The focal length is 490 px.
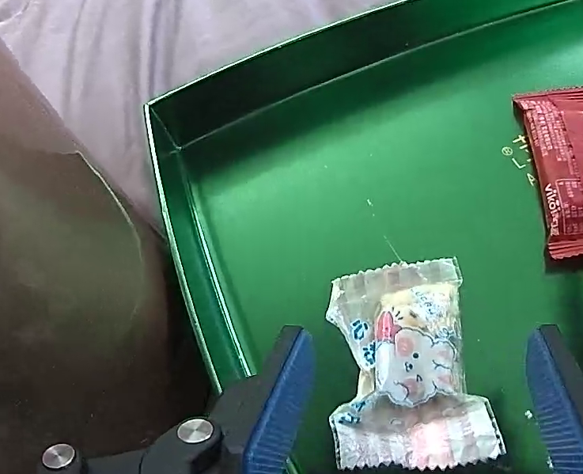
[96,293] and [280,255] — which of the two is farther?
[280,255]

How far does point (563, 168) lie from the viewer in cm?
16.6

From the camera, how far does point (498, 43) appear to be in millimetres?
217

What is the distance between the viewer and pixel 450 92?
20.8 centimetres

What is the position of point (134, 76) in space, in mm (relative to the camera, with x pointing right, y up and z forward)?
(-91, 86, 251)

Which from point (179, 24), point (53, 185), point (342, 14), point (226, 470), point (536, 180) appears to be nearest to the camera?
point (226, 470)

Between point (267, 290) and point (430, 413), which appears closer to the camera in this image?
point (430, 413)

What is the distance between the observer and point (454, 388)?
13.2cm

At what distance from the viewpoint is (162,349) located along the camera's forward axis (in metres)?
0.151

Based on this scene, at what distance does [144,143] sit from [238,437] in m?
0.176

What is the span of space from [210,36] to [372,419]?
0.703ft

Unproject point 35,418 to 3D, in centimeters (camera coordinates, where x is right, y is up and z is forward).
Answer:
(-6.4, -4.3, 10.0)

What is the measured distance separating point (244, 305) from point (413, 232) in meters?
0.070

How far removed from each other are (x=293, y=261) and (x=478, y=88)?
0.118 metres

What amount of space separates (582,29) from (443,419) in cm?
21.8

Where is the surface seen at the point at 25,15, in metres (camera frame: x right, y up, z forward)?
(-0.228, 0.168, 0.323)

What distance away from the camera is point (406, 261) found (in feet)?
0.575

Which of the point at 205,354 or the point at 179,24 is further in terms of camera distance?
the point at 179,24

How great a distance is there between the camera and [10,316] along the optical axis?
0.290ft

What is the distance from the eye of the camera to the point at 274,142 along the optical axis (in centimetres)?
21.6

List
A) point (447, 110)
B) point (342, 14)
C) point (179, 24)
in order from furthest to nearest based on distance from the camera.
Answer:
point (179, 24) > point (342, 14) > point (447, 110)

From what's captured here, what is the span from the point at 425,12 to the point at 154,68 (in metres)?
0.147

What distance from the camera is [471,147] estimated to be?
7.55 inches
